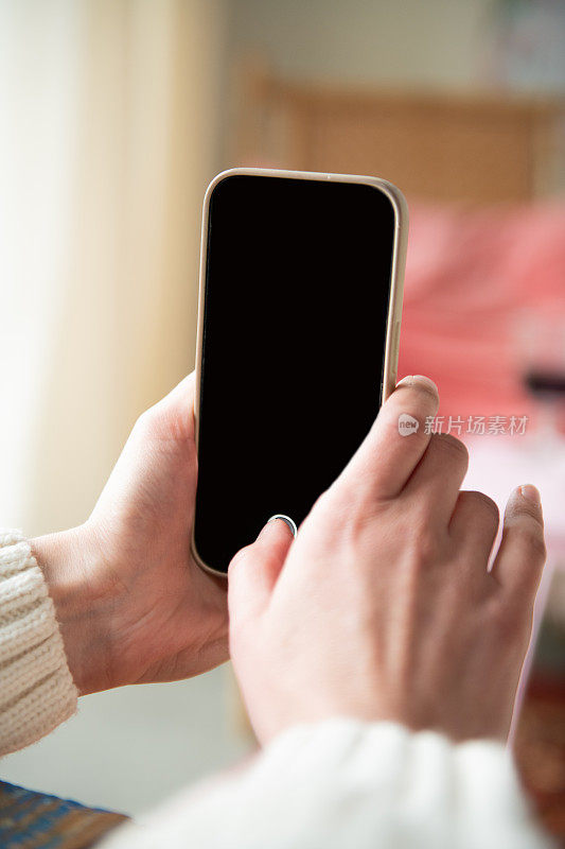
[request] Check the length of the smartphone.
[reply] 5.7 inches.
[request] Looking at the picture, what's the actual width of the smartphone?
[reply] 2.8 inches.
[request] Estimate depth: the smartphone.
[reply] 17.3 inches.
